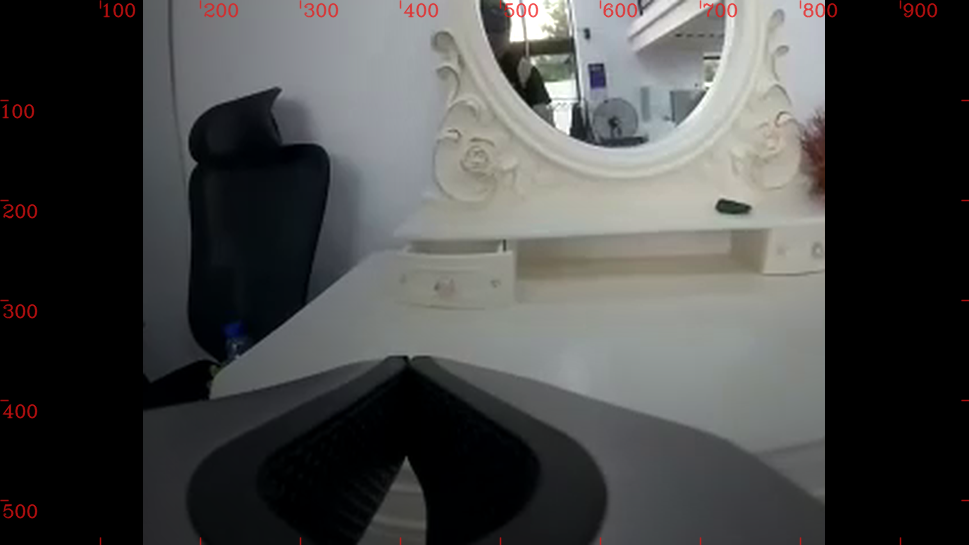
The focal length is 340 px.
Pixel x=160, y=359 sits 31.8 inches from the camera.
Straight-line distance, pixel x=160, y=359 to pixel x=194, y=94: 32.9 inches.
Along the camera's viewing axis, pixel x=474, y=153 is 21.5 inches out.
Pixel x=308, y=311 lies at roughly 18.3 inches from the camera.
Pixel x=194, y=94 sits 27.4 inches from the camera.
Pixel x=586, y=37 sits 19.9 inches from the camera.
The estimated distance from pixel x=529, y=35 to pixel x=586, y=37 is 3.9 inches.
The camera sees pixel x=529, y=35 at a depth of 20.0 inches.
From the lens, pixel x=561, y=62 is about 20.6 inches away.
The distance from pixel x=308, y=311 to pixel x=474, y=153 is 14.2 inches.
